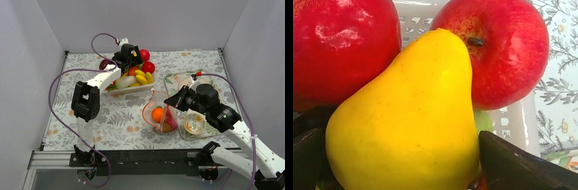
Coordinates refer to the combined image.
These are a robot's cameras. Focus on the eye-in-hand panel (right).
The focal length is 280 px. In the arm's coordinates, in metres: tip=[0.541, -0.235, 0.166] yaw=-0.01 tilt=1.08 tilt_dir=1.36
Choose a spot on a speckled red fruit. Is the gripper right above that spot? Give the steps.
Speckled red fruit: pixel (326, 26)
Going straight down, the gripper lands at: (400, 137)
Error right in the picture ≈ -0.042 m
Error up in the picture ≈ 0.047 m
Picture right, in the arm's axes = (cos(yaw), sin(yaw)) = (cos(-0.01), sin(-0.01)) = (1.000, -0.010)
Picture up, in the arm's axes = (-sin(yaw), cos(yaw)) = (0.010, 1.000)
Move = error right × picture right + error up × picture up = -0.042 × (1.000, -0.010) + 0.047 × (0.010, 1.000) = (-0.042, 0.047) m
Goal = tip + move = (0.541, -0.235) + (-0.042, 0.047) = (0.499, -0.188) m
Length of the move = √((-0.042)² + 0.047²) = 0.063 m
Lined up (within 0.02 m)? 0.063 ≥ 0.02, so no
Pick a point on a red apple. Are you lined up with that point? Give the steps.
Red apple: pixel (501, 47)
Going straight down, the gripper lands at: (400, 137)
Error right in the picture ≈ 0.052 m
Error up in the picture ≈ 0.051 m
Picture right, in the arm's axes = (cos(yaw), sin(yaw)) = (cos(-0.01), sin(-0.01)) = (1.000, -0.010)
Picture up, in the arm's axes = (-sin(yaw), cos(yaw)) = (0.010, 1.000)
Move = error right × picture right + error up × picture up = 0.052 × (1.000, -0.010) + 0.051 × (0.010, 1.000) = (0.053, 0.050) m
Goal = tip + move = (0.541, -0.235) + (0.053, 0.050) = (0.594, -0.185) m
Length of the move = √(0.053² + 0.050²) = 0.073 m
Lined up (within 0.02 m)? 0.073 ≥ 0.02, so no
